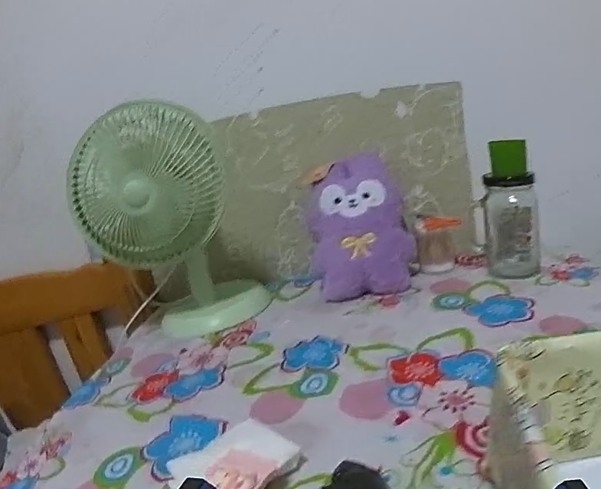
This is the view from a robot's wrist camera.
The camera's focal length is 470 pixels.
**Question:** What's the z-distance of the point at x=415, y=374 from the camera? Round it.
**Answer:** Approximately 41 centimeters

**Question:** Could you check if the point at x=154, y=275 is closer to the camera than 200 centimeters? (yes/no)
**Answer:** Yes

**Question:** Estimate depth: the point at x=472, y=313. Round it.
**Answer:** Approximately 51 centimeters

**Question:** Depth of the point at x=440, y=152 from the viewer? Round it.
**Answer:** Approximately 71 centimeters

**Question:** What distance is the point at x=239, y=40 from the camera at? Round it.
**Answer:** Approximately 71 centimeters

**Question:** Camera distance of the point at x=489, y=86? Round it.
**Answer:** Approximately 67 centimeters

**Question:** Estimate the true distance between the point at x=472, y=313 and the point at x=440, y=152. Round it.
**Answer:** Approximately 30 centimeters

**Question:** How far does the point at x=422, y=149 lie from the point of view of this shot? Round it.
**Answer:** Approximately 71 centimeters

